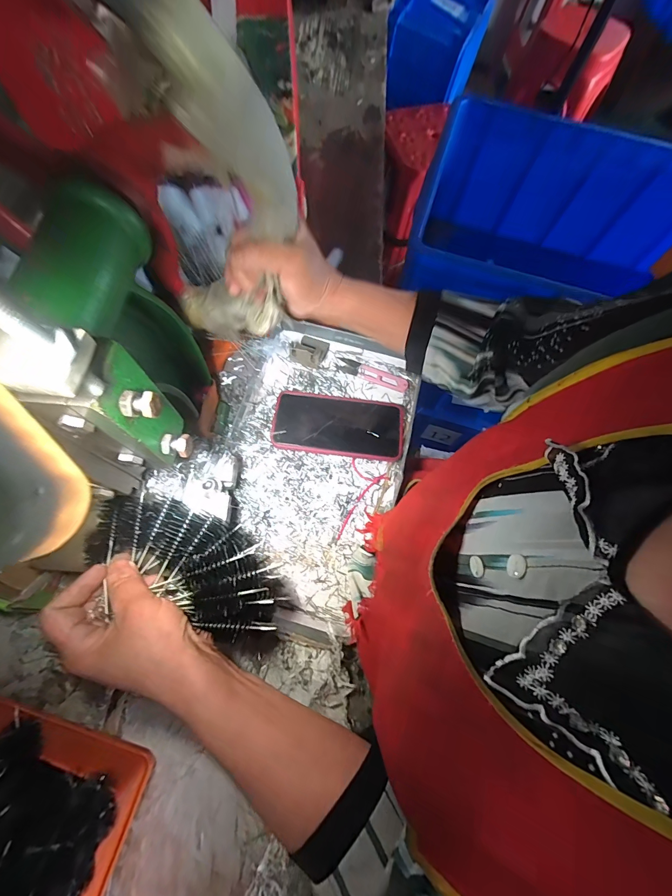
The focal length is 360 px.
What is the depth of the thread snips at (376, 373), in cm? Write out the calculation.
Opposite edges: (338, 363), (408, 387)
Actual size across the view ≈ 10.1 cm
Size in the image = √((408 - 338)² + (387 - 363)²) = 74 px
Depth = focal length · actual size / size in the image = 360 · 10.1 / 74 = 49.1 cm
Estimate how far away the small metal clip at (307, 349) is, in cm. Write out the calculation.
Opposite edges: (291, 344), (326, 356)
Actual size across the view ≈ 5.0 cm
Size in the image = √((326 - 291)² + (356 - 344)²) = 37 px
Depth = focal length · actual size / size in the image = 360 · 5.0 / 37 = 48.6 cm
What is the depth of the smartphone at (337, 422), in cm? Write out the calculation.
Opposite edges: (273, 419), (403, 434)
Actual size across the view ≈ 16.5 cm
Size in the image = √((403 - 273)² + (434 - 419)²) = 131 px
Depth = focal length · actual size / size in the image = 360 · 16.5 / 131 = 45.3 cm
